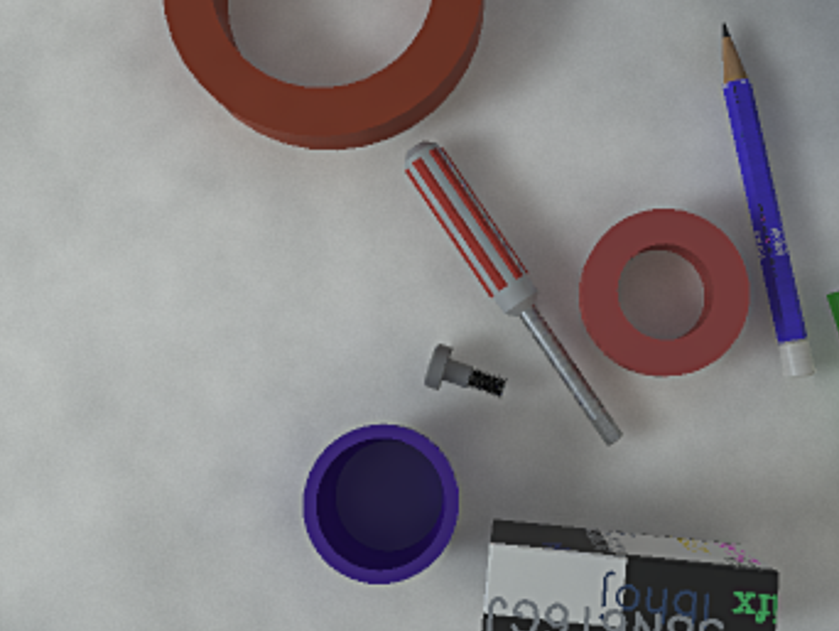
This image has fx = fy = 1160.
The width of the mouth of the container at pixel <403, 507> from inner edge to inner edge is 4 centimeters.
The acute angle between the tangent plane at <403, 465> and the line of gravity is 90 deg.
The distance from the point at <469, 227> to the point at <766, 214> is 10 centimeters.
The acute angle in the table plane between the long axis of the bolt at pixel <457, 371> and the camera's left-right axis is 19 deg.
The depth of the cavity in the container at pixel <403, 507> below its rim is 3 centimeters.
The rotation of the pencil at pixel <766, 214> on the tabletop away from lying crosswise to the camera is 80 deg.
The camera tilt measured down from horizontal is 84 deg.
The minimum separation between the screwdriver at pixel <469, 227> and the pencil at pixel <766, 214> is 6 centimeters.
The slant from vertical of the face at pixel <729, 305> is 90 deg.
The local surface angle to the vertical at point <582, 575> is 90 deg.
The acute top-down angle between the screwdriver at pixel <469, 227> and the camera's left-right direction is 56 deg.
